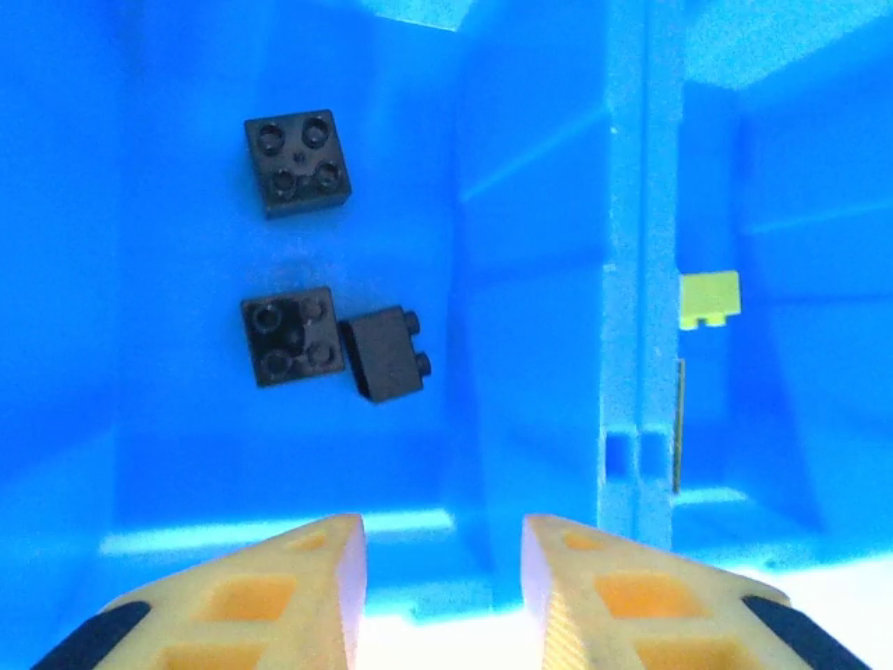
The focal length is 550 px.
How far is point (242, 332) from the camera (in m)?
0.209
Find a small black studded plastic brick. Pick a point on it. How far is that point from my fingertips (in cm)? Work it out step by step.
Where the fingertips would meet: at (443, 544), depth ≈ 9.3 cm
Small black studded plastic brick: at (296, 147), depth ≈ 19.4 cm
Ahead = object depth − fingertip depth = 19.4 − 9.3 = 10.1 cm
Right of the fingertips ≈ -5.1 cm
Down from the fingertips ≈ -10.3 cm
Total distance = √(ahead² + right² + down²) = √(10.1² + (-5.1)² + (-10.3)²) = 15.3 cm
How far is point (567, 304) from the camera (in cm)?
15.0
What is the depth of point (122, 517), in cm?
19.6
